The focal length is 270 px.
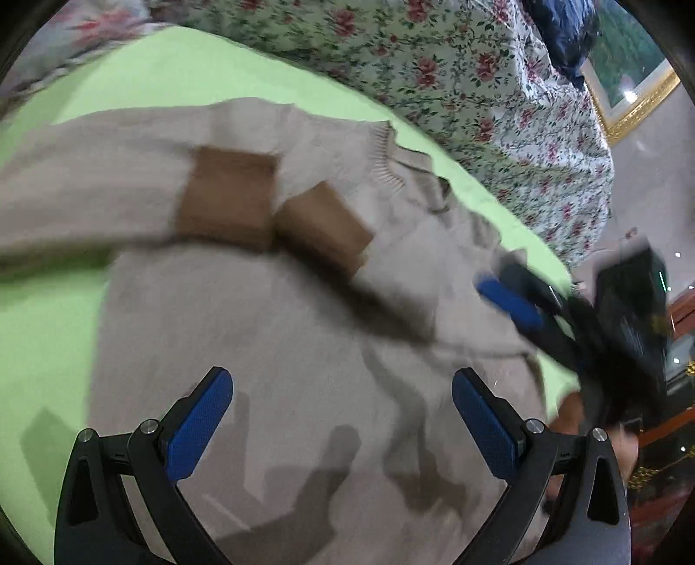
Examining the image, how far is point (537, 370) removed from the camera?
30.7 centimetres

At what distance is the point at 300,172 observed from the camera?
20.9cm

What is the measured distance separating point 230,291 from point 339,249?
7.8cm

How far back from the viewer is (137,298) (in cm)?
11.8

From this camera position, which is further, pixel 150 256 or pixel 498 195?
pixel 498 195

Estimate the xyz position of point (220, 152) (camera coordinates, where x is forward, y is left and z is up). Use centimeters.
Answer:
(17.0, 9.4, 10.5)

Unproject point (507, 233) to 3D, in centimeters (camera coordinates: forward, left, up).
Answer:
(46.7, -33.3, 11.7)

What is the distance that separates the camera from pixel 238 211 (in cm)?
16.3

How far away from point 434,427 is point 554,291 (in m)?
0.150

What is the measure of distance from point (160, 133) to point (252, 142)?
0.081 metres

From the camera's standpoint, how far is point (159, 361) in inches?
4.52

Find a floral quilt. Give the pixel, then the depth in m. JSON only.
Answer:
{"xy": [478, 78], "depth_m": 0.277}

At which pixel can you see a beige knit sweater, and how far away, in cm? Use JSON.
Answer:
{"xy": [269, 348], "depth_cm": 15.5}

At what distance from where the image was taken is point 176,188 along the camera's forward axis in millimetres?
142

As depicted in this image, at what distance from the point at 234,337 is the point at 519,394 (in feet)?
1.122

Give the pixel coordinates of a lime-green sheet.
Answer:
[52,330]

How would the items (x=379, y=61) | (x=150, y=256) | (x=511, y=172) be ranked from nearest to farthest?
(x=150, y=256), (x=379, y=61), (x=511, y=172)

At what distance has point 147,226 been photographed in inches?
4.78

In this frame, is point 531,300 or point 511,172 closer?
point 531,300

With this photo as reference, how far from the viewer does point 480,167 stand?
0.442 metres
